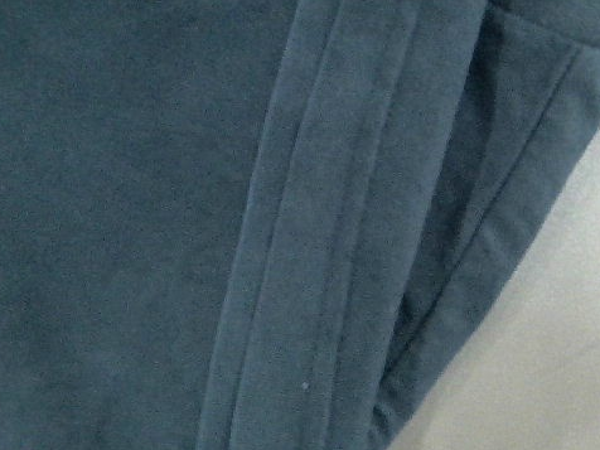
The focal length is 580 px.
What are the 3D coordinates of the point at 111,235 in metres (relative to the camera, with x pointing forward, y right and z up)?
(0.153, -0.049, -0.003)

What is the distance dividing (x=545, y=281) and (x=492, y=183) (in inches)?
1.25

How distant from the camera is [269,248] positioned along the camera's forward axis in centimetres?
14.8

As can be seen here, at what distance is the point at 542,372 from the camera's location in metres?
0.155

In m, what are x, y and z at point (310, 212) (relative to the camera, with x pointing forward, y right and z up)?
(0.146, 0.003, 0.003)

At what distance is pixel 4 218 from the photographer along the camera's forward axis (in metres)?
0.151

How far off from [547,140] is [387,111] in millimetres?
44

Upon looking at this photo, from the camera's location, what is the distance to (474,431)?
15.2 cm

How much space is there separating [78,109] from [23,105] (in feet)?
0.045

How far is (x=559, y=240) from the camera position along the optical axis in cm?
15.8

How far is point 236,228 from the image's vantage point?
15.2 cm

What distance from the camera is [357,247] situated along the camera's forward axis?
14.5cm

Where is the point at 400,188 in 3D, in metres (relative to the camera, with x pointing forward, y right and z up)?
(0.146, 0.025, 0.009)

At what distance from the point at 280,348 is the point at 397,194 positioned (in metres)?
0.048

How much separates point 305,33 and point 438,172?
5.0 cm

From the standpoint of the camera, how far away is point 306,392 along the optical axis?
0.462 ft

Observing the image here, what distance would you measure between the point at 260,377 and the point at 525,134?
9.3 centimetres

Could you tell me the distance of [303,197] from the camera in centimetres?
14.7
